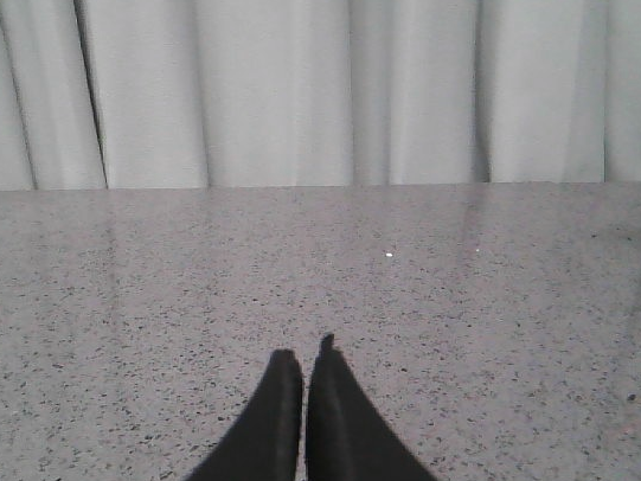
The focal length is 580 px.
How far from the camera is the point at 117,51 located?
56.3 centimetres

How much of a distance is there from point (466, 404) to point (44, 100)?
1.665 feet

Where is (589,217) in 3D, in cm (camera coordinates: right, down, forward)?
(24.6, -2.1, 54.5)

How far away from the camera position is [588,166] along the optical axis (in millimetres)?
667

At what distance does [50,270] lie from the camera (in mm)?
421

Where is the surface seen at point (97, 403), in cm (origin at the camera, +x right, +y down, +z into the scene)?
(-10.6, 7.7, 27.8)

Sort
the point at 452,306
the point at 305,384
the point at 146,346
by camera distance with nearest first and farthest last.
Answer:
the point at 305,384 → the point at 146,346 → the point at 452,306

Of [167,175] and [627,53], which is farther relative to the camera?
[627,53]

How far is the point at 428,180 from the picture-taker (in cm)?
65.4

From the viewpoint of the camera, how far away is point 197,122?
61.2cm

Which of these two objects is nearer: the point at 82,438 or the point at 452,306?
the point at 82,438

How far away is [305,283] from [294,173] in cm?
24.8

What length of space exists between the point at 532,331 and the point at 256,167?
0.382 m

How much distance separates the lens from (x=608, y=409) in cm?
28.0

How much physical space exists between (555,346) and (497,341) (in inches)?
1.22

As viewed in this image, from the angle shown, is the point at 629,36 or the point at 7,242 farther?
the point at 629,36

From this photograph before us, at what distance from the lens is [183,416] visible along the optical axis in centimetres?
27.0

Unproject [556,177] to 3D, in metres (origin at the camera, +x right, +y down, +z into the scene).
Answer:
(0.262, -0.071, 0.660)

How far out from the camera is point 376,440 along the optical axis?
0.268 feet

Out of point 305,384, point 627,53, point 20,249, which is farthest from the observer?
point 627,53

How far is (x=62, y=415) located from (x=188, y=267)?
170mm

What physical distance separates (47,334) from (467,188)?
0.446 m

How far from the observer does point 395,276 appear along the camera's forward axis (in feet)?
1.366
